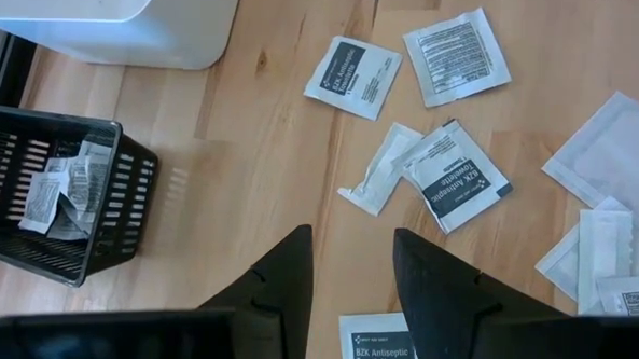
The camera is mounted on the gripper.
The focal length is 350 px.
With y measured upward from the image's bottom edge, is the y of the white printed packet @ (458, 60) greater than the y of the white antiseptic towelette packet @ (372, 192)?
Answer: yes
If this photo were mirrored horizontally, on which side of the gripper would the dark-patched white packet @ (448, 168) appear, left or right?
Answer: left
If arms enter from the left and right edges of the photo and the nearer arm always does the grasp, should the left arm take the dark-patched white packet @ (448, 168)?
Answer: no
